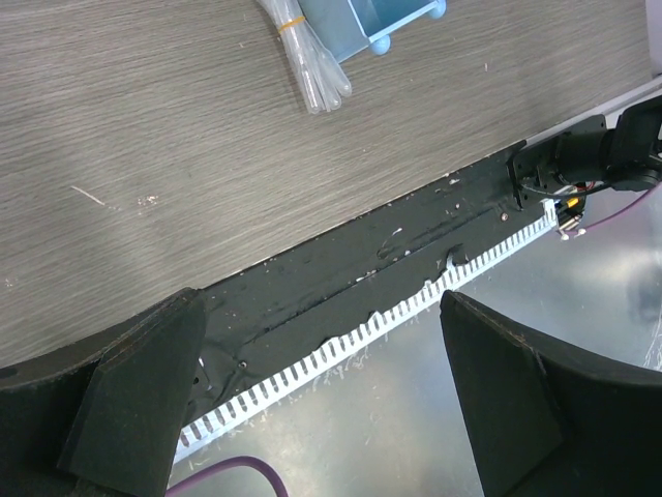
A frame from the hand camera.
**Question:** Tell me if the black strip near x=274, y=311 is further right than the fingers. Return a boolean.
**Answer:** false

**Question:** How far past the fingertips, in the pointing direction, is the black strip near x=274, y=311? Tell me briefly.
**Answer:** Approximately 0.114 m.

